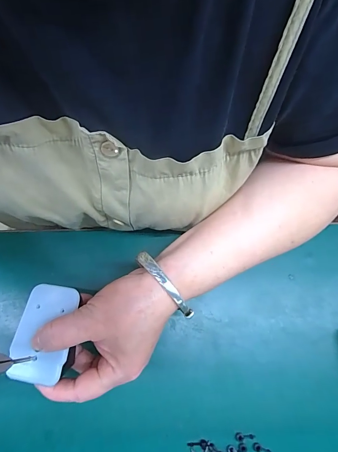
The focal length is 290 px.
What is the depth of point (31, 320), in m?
0.22
